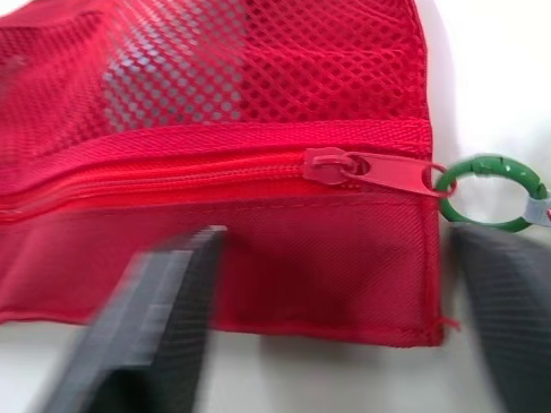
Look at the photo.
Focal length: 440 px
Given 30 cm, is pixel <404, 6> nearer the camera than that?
yes
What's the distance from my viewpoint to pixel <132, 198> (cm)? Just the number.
11.7
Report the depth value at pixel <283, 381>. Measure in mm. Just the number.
100
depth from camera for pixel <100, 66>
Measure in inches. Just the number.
5.4
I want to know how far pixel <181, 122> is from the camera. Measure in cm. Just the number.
11.6
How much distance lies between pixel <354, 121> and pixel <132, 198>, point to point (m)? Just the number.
0.060
